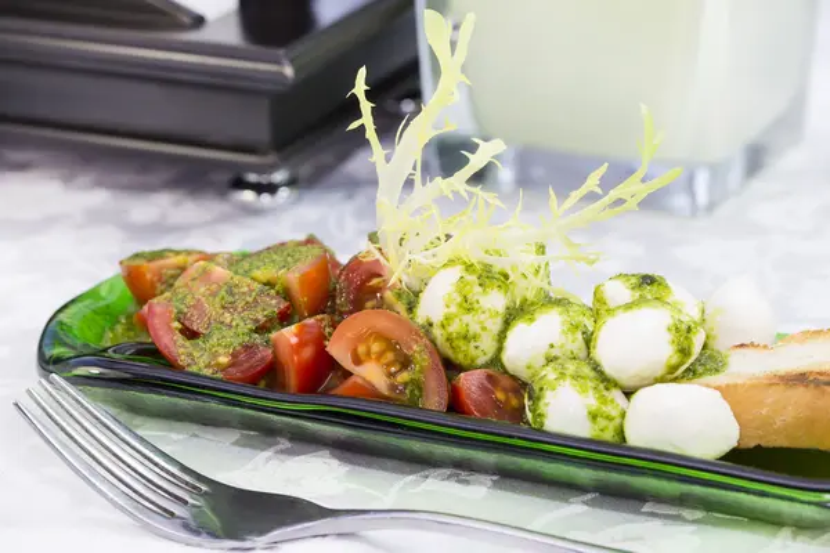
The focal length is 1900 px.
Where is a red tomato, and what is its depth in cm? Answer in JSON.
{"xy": [392, 357], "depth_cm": 42.7}
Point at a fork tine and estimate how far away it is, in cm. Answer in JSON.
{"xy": [94, 474], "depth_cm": 41.3}
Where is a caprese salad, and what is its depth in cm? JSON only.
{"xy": [453, 304], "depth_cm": 43.4}
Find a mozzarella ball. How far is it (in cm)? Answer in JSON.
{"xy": [682, 420], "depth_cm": 39.8}
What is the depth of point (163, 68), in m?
0.589
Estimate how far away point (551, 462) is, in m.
0.395
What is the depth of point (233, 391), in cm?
42.1
